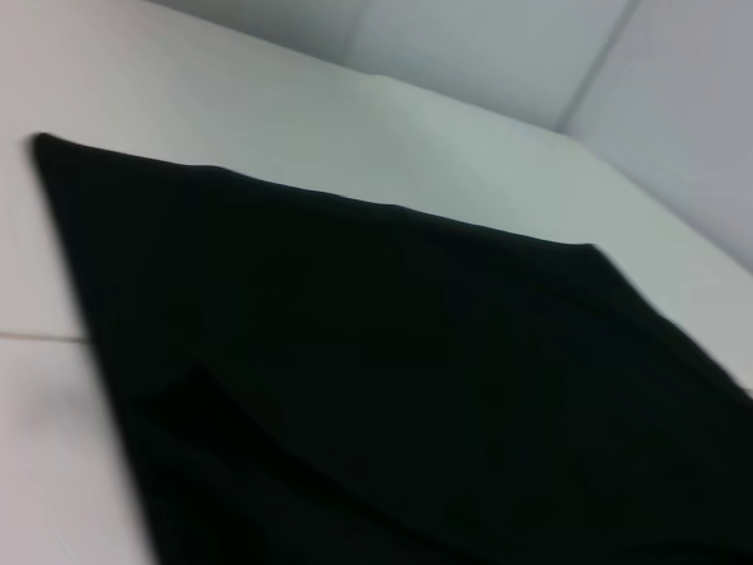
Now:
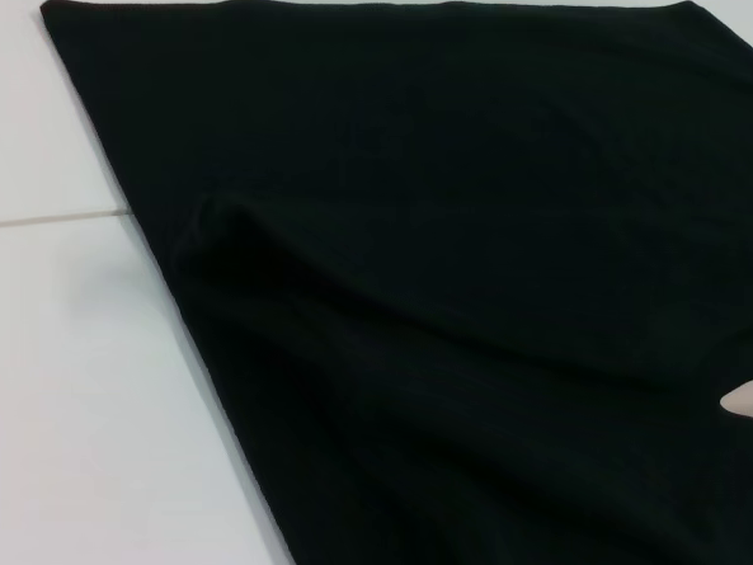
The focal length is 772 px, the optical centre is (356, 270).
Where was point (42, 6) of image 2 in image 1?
[33, 139]
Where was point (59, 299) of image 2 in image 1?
[7, 413]
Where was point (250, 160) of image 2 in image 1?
[203, 312]
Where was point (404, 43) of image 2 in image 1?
[350, 233]
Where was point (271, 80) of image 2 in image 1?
[230, 243]
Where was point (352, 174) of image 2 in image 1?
[292, 341]
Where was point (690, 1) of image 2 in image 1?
[591, 245]
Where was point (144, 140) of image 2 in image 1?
[109, 276]
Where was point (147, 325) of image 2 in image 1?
[86, 453]
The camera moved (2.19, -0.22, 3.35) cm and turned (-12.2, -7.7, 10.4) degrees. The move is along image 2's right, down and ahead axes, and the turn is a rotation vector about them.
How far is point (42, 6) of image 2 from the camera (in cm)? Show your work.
Match in image 1: (33, 139)
Lens distortion: small
With the camera's turn undone = (33, 139) rotated by (12.2, 7.7, -10.4) degrees = (103, 26)
Disparity in x = 103 - 42 = 61 px
Pixels from centre = 103 - 356 = -253 px
Depth = (focal length * move right - pixels from centre * move ahead) / disparity = (772 * 2.19 - (-253) * 3.35) / 61 = (1690.68 - (-847.55)) / 61 = 2538.23 / 61 = 41.6 cm
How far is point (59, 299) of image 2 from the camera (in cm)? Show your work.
Match in image 1: (7, 413)
Lens distortion: small
With the camera's turn undone = (7, 413) rotated by (12.2, 7.7, -10.4) degrees = (146, 292)
Disparity in x = 146 - 59 = 87 px
Pixels from centre = 146 - 356 = -210 px
Depth = (focal length * move right - pixels from centre * move ahead) / disparity = (772 * 2.19 - (-210) * 3.35) / 87 = (1690.68 - (-703.5)) / 87 = 2394.18 / 87 = 27.5 cm
